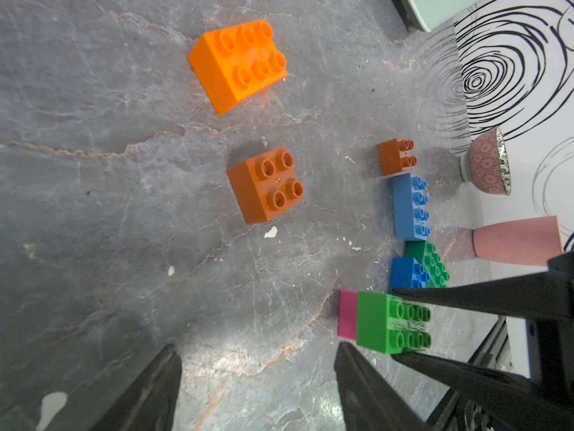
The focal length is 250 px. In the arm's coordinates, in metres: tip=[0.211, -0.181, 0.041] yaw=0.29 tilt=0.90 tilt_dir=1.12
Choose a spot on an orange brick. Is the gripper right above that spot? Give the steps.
Orange brick: pixel (235, 59)
Where the gripper would land: (210, 330)
Gap right in the picture: about 0.001 m
Gap up in the picture: about 0.127 m
Picture right, in the arm's axes = (cos(yaw), sin(yaw)) = (cos(0.29), sin(0.29)) = (0.958, 0.286)
Picture up, in the arm's axes = (-sin(yaw), cos(yaw)) = (-0.286, 0.958)
Move = gap right * picture right + gap up * picture up = 0.001 * (0.958, 0.286) + 0.127 * (-0.286, 0.958) = (-0.035, 0.122) m
Goal = tip + move = (0.211, -0.181) + (-0.035, 0.122) = (0.176, -0.059) m
Distance to move = sqrt((-0.035)^2 + 0.122^2) = 0.127 m
Lined up (within 0.02 m)? 0.127 >= 0.02, so no
